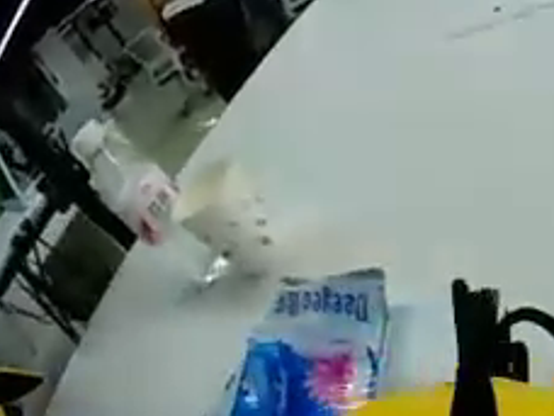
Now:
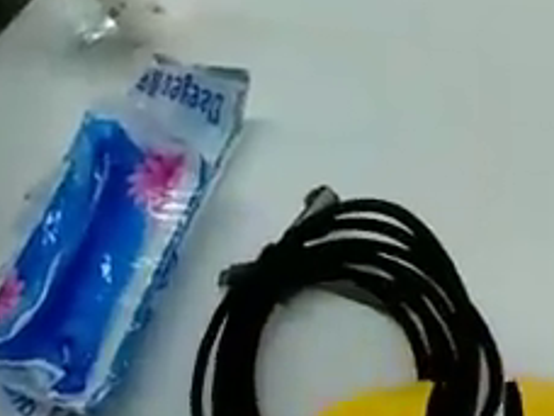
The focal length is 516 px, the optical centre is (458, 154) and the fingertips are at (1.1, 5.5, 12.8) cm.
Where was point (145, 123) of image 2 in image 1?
[306, 335]
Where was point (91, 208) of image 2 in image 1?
out of view
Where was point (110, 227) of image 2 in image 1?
out of view
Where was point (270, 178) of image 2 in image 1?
[430, 349]
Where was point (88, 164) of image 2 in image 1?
[264, 381]
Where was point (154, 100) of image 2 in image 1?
[299, 317]
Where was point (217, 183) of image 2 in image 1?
[385, 366]
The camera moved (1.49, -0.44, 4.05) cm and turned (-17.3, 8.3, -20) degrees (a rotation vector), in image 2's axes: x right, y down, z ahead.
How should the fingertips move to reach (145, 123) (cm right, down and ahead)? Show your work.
Same point in image 1: (306, 335)
Lens distortion: too large to triangulate
Estimated depth ≈ 24.1 cm
Right of the camera ≈ -16.9 cm
Down from the camera ≈ -1.7 cm
From the fingertips = (right, down, depth) - fingertips = (-16.9, -1.7, 24.1) - (1.1, 5.5, 12.8) = (-18.0, -7.2, 11.3) cm
Between the fingers? no
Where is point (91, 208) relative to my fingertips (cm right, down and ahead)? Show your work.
Same point in image 1: out of view, so can't triangulate
Estimated depth ≈ 18.9 cm
Right of the camera ≈ -16.6 cm
Down from the camera ≈ 2.4 cm
From the fingertips = (right, down, depth) - fingertips = (-16.6, 2.4, 18.9) - (1.1, 5.5, 12.8) = (-17.7, -3.1, 6.1) cm
Between the fingers? no
